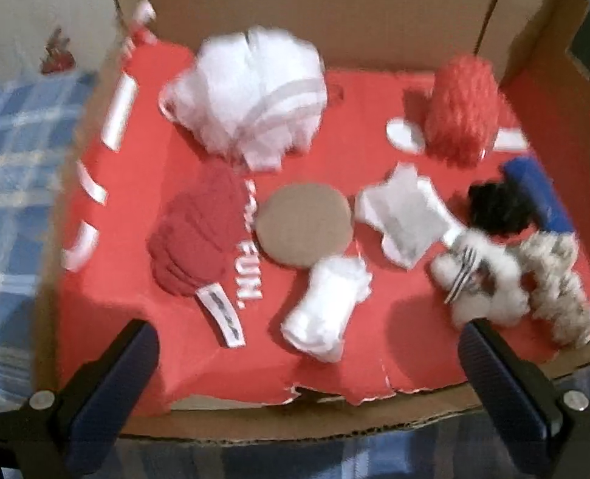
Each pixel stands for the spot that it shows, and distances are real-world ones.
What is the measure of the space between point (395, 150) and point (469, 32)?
0.136 meters

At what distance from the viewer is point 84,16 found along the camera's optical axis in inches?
36.22

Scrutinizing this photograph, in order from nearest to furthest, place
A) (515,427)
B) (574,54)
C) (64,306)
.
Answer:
(515,427)
(64,306)
(574,54)

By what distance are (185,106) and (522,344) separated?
24.4 centimetres

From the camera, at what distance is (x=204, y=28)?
0.242 meters

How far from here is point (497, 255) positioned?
0.662 ft

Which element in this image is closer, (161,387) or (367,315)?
(161,387)

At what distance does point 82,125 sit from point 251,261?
0.116m

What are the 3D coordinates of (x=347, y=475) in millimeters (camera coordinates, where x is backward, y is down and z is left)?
(-151, 113, -24)

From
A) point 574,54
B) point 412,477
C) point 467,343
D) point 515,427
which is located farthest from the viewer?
point 574,54

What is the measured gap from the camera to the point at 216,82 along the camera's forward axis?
7.39 inches

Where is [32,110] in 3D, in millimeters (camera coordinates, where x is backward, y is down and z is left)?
(-257, -111, 236)

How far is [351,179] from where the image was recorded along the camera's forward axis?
0.766 feet

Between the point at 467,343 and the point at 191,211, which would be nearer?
the point at 467,343

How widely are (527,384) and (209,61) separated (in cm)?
20.4

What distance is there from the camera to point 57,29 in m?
0.932

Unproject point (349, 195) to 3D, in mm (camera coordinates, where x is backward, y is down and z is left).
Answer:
(-227, -27, -34)

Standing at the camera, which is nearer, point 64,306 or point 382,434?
point 64,306

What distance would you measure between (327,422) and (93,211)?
149 mm

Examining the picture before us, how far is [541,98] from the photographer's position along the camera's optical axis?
27.1 centimetres

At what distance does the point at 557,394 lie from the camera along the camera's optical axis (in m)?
0.064

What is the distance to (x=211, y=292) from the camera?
0.610 ft

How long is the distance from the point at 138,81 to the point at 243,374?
19.4 centimetres
